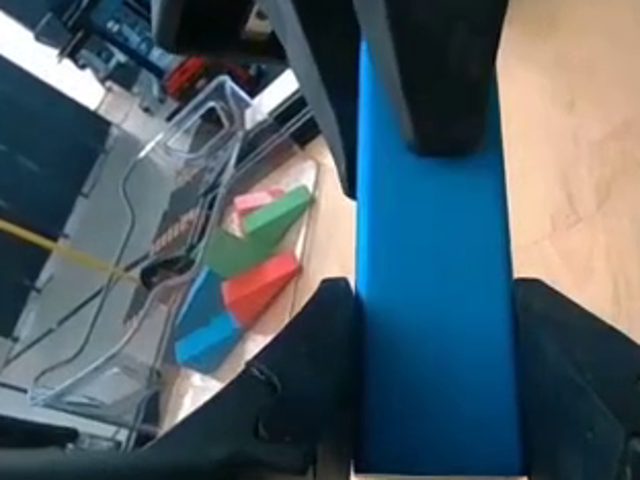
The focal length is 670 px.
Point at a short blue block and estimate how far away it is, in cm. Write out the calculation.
Location: (206, 345)
Edge pixels: (184, 364), (238, 328)
Size in pixels = √((238 - 184)² + (364 - 328)²) = 65 px
Real size ≈ 5.1 cm
Distance from the camera = focal length · real size / size in pixels = 670 · 5.1 / 65 = 52.6 cm
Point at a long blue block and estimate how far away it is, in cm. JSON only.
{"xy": [437, 433], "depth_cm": 9.0}
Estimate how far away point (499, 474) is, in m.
0.089
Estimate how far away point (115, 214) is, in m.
4.418
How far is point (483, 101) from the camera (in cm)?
10.8
